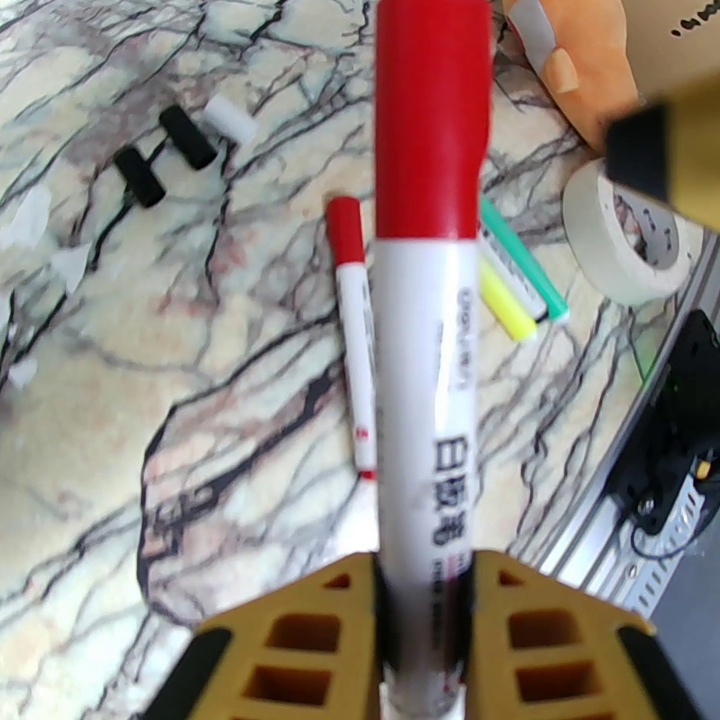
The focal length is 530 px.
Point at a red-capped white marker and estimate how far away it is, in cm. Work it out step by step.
Location: (344, 209)
Opposite edges: (341, 195), (372, 479)
Span in pixels = sqrt((372 - 341)^2 + (479 - 195)^2) = 286 px
True span: about 14.5 cm
Depth = focal length * true span / span in pixels = 530 * 14.5 / 286 = 26.9 cm
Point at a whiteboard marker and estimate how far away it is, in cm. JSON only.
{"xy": [432, 111], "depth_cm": 6.6}
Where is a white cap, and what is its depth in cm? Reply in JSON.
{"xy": [228, 120], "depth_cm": 24.7}
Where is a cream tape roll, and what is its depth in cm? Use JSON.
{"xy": [635, 268], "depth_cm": 33.9}
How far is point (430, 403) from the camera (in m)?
0.071
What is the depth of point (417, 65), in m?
0.065
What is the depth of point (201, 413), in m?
0.221
